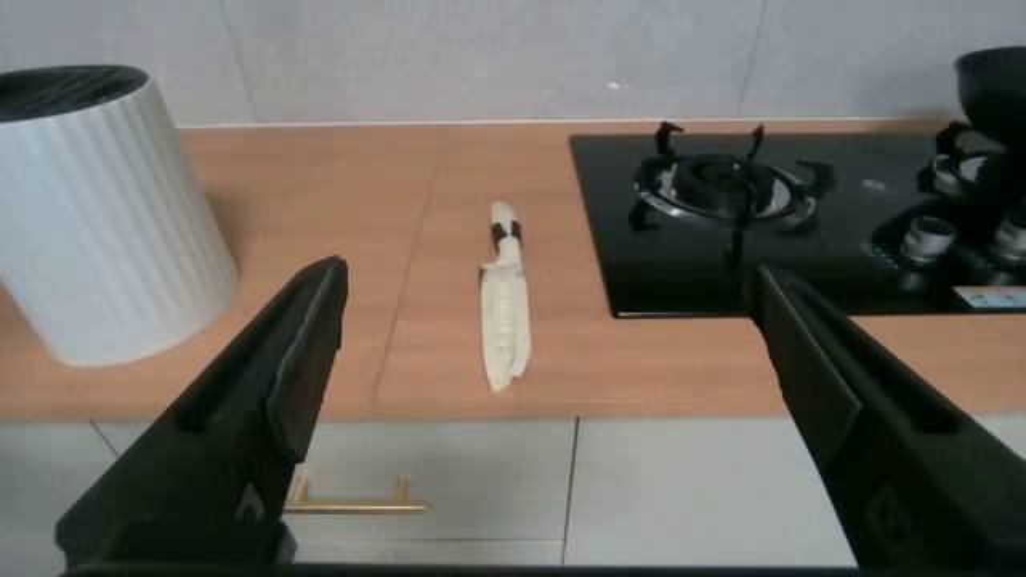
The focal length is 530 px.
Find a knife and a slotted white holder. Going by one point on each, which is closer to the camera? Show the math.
Knife: at (504, 300), depth: about 48.8 cm
Slotted white holder: at (96, 209), depth: about 36.2 cm
Depths: 36.2 < 48.8
Answer: slotted white holder
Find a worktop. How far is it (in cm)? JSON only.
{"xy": [321, 191], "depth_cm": 67.4}
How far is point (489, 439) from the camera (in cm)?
46.9
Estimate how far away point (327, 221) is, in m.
0.61
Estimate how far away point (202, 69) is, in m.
0.82
